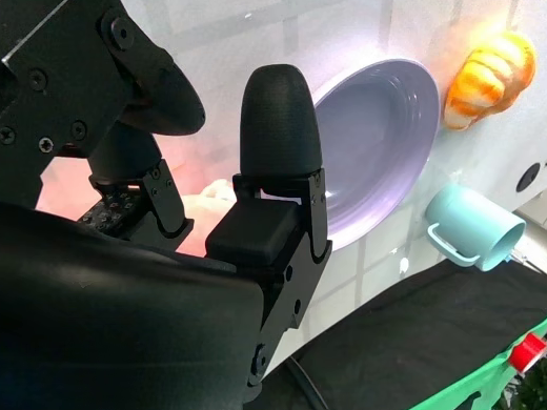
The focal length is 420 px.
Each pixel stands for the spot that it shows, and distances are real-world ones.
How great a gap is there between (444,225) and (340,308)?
7.13 inches

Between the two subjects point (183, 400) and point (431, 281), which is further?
point (431, 281)

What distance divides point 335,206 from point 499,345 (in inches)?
30.14

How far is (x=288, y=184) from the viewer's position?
0.463 ft

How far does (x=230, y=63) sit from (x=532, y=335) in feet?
3.537

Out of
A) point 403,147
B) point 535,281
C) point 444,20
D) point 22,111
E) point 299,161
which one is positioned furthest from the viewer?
point 535,281

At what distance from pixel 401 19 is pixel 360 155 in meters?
0.125

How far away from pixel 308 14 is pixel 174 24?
0.323 ft

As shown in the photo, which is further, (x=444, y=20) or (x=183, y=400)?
(x=444, y=20)

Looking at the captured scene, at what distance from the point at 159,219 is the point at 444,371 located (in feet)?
3.020

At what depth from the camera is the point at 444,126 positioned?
1.529 ft

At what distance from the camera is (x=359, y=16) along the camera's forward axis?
0.307m

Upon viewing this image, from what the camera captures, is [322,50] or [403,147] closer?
[322,50]

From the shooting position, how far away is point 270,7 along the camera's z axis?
10.34 inches

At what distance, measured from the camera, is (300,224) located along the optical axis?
13.8 cm

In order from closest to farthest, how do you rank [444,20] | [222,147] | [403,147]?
[222,147], [444,20], [403,147]

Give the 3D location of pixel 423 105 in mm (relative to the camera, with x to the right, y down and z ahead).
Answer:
(138, -92, 379)

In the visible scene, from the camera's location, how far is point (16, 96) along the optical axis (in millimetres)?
69

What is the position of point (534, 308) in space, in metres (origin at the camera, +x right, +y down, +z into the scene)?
(0.652, 0.258, 1.032)

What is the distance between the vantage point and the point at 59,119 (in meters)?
0.077

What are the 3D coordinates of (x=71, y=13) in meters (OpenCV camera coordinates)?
(-0.039, -0.037, 0.079)

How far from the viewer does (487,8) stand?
0.389 meters

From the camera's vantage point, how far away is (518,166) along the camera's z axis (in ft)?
2.193
